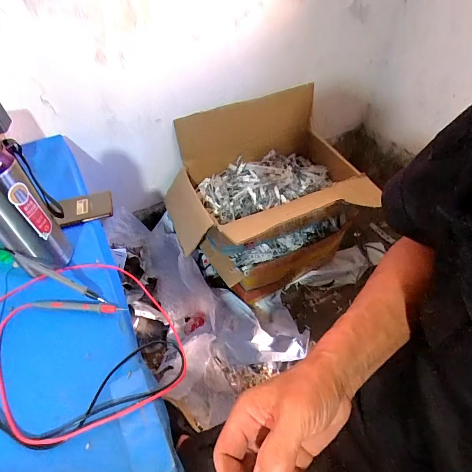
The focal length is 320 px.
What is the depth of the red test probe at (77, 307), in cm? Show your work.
Edges: (30, 302), (124, 309)
Physical span ≈ 13.7 cm
Span in the image = sqrt((124 - 30)^2 + (309 - 302)^2) = 94 px
Distance from the camera = focal length * physical span / span in the image = 320 * 13.7 / 94 = 46.6 cm
